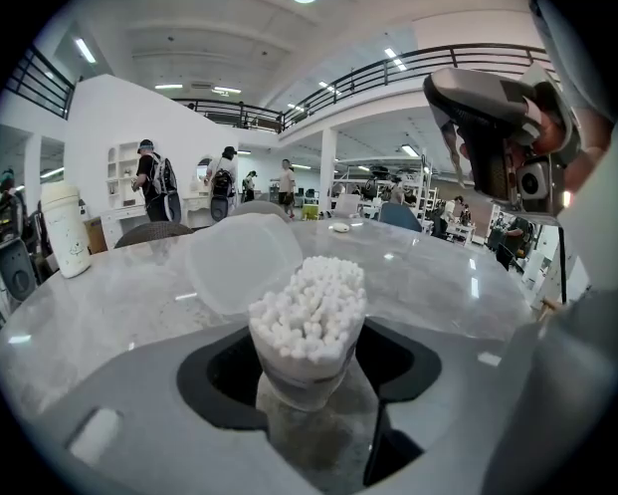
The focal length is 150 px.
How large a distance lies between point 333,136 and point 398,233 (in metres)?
3.468

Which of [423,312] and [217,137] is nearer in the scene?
[423,312]

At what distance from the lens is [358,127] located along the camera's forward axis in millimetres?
3016

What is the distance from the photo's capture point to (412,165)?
7.125 ft

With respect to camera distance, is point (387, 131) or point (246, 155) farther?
point (246, 155)

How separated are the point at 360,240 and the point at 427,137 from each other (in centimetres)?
442.9

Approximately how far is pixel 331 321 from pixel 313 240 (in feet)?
0.994

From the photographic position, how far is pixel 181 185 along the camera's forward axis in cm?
222.7

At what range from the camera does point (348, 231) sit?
0.482m

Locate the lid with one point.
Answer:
(244, 261)

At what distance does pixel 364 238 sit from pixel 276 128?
591.9 cm

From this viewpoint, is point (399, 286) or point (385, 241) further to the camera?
point (385, 241)

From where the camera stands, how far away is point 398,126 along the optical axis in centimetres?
248.2

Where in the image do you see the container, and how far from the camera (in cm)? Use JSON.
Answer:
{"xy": [309, 330], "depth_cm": 8.2}

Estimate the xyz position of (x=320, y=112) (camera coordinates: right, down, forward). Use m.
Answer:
(0.276, -3.143, 2.766)

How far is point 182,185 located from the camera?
223.7cm

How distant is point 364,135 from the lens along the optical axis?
3.392 meters

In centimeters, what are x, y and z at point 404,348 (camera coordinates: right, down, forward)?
(6.3, 6.6, 7.9)

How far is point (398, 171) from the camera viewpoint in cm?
205.3
